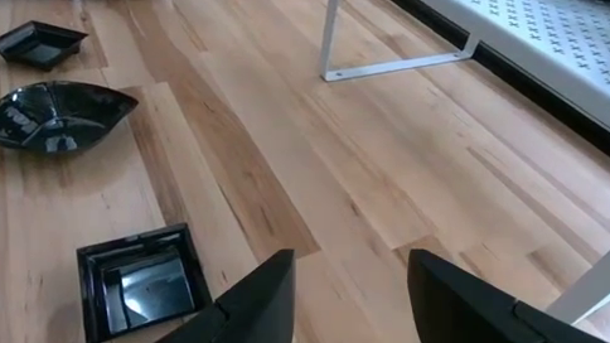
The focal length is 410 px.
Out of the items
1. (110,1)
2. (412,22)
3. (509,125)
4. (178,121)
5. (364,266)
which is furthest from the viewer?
(412,22)

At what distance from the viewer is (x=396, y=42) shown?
0.52m

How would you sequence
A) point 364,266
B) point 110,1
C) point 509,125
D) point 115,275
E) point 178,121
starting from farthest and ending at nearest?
point 110,1 > point 509,125 > point 178,121 > point 364,266 > point 115,275

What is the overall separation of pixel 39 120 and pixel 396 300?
0.956ft

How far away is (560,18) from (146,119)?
0.31 meters

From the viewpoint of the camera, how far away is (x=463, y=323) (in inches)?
2.83

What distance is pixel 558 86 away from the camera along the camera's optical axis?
0.663ft

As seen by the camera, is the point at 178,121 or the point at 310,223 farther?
the point at 178,121

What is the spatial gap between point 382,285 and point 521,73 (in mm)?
354

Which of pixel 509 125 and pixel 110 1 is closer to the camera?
pixel 509 125

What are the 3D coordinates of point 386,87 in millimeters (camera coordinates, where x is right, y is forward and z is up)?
(87, 437, 88)

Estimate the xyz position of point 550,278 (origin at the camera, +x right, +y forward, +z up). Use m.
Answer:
(0.172, 0.275, -0.075)

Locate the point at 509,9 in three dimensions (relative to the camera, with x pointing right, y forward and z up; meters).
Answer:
(0.127, 0.253, 0.100)

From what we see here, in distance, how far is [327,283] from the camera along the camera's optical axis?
0.833 ft

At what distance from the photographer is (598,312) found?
0.26 meters

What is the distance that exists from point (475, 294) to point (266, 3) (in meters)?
0.55

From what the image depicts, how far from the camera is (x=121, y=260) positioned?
0.24 metres

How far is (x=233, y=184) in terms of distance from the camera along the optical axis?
1.007 feet

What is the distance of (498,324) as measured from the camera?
0.06m

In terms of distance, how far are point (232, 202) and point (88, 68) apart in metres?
0.22

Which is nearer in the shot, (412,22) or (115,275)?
(115,275)

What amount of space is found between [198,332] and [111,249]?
202mm

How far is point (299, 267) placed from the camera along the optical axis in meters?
0.26
